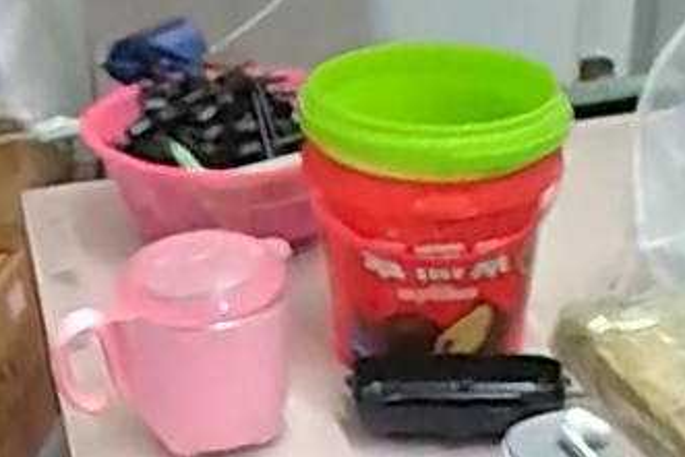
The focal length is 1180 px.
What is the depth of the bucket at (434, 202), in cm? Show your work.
Edge pixels: (434, 43), (434, 352)
True size ≈ 16.7 cm
Apparent size = 352 - 43 = 309 px
Depth = focal length * true size / apparent size = 1180 * 16.7 / 309 = 63.8 cm
